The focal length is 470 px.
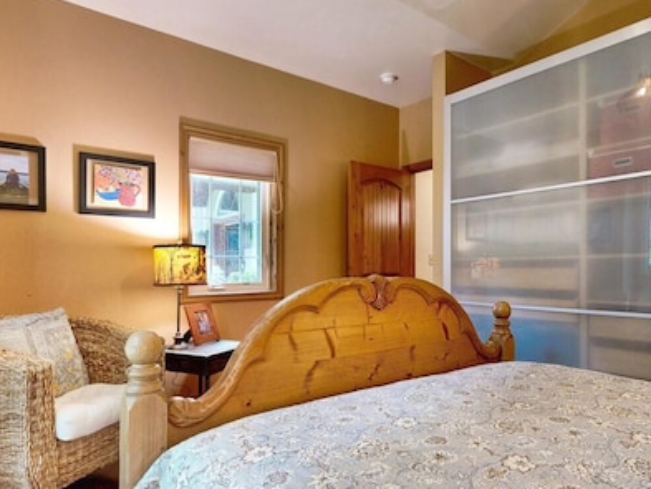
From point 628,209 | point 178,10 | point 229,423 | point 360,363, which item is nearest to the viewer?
point 229,423

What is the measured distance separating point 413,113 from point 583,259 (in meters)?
2.42

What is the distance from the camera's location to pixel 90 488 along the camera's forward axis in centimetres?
239

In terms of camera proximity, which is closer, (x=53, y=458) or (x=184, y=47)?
(x=53, y=458)

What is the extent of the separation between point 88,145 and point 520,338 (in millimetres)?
2958

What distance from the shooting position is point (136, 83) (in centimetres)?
325

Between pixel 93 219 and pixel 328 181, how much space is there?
185 centimetres

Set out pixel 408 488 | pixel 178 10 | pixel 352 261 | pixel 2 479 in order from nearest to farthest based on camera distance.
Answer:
pixel 408 488 < pixel 2 479 < pixel 178 10 < pixel 352 261

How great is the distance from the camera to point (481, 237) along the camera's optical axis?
3.07 meters

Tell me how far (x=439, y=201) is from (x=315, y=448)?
2.69 meters

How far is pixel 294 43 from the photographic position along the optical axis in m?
3.41

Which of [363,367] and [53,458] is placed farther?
[53,458]

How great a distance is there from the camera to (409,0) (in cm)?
288

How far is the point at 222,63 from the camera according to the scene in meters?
3.60

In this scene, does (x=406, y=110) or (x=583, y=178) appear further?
(x=406, y=110)

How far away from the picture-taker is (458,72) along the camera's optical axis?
3439 mm

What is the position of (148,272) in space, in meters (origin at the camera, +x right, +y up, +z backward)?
(-1.18, -0.20, -3.25)

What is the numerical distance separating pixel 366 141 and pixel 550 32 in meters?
1.71

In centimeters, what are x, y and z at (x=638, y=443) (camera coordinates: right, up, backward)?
(68, -43, -94)

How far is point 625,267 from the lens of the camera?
2.30 m

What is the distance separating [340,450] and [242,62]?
3.35 m

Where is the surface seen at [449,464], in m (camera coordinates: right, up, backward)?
(0.24, -0.42, -0.85)

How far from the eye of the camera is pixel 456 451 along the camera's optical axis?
914 mm
